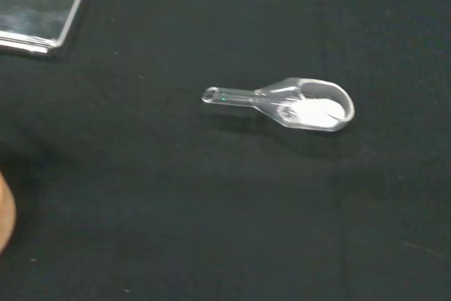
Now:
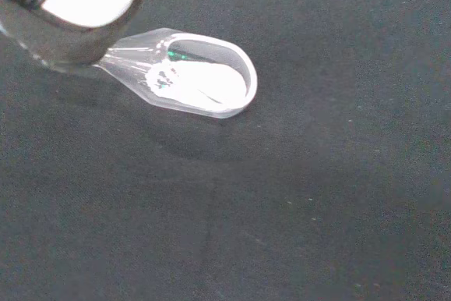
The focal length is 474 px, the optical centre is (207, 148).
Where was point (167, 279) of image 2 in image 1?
[321, 234]
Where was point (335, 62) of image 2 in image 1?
[398, 91]
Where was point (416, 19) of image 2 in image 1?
[445, 59]
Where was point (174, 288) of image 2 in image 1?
[327, 239]
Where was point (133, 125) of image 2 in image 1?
[275, 141]
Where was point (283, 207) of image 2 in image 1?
[386, 184]
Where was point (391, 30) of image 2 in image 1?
[430, 68]
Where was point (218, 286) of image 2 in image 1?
[355, 237]
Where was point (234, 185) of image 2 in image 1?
[350, 173]
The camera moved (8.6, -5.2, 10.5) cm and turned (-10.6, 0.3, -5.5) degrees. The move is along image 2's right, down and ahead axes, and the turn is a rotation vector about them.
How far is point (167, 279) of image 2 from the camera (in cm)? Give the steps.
In image 1: (321, 234)
Lens distortion: small
Without the rotation = (321, 234) rotated by (10.6, -0.3, 5.5) degrees = (312, 156)
Disparity in x = 312 - 167 = 145 px
Pixels from centre = 312 - 207 = 105 px
Depth = (focal length * move right - pixels from centre * move ahead) / disparity = (474 * 8.6 - 105 * 10.5) / 145 = (4076.4 - 1102.5) / 145 = 2973.9 / 145 = 20.5 cm
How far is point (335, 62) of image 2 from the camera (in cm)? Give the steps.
In image 1: (398, 91)
Lens distortion: small
Without the rotation = (398, 91) rotated by (10.6, -0.3, 5.5) degrees = (411, 19)
Disparity in x = 411 - 335 = 76 px
Pixels from centre = 411 - 207 = 204 px
Depth = (focal length * move right - pixels from centre * move ahead) / disparity = (474 * 8.6 - 204 * 10.5) / 76 = (4076.4 - 2142) / 76 = 1934.4 / 76 = 25.5 cm
